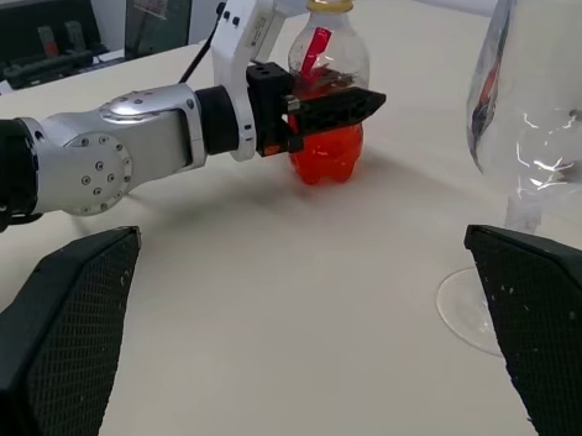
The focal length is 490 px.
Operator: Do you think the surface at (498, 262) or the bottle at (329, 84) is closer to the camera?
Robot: the surface at (498, 262)
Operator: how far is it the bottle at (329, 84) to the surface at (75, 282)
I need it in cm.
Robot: approximately 31.0 centimeters
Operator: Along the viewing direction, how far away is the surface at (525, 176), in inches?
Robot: approximately 8.3 inches
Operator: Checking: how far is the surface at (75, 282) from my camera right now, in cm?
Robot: approximately 6.9 centimeters
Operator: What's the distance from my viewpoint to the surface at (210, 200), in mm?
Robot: approximately 384 millimeters
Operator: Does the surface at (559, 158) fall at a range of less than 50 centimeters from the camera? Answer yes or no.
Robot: yes
